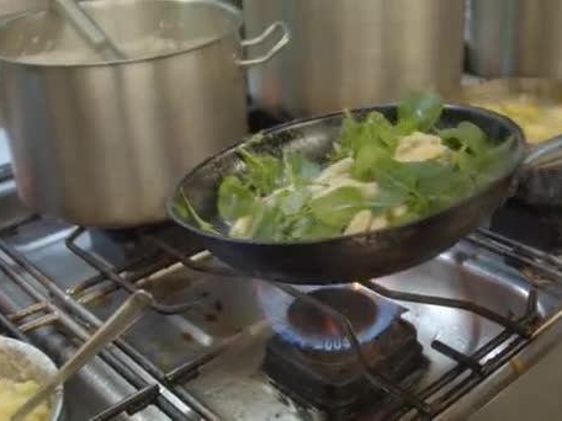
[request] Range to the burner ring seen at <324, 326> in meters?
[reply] 1.089 m.
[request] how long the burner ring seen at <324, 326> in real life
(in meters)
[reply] 0.098 m.
